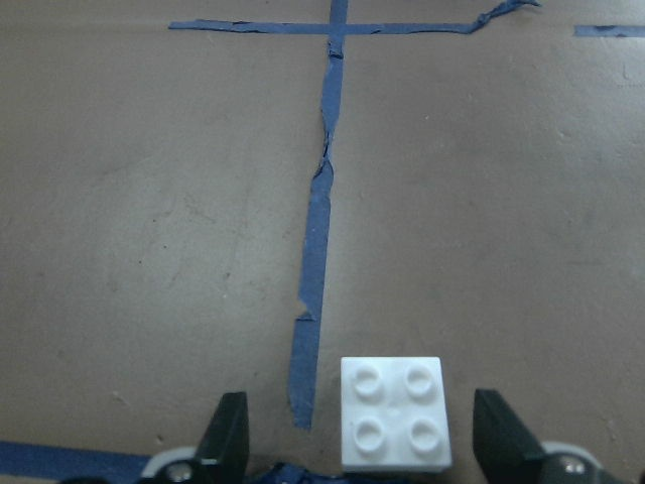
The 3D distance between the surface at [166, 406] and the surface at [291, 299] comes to 0.059 m.
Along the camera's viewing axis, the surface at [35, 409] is 0.168 m out.
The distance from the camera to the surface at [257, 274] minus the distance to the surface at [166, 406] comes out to 0.026 m.
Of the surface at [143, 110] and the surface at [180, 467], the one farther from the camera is the surface at [143, 110].
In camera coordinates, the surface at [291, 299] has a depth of 0.186 m.
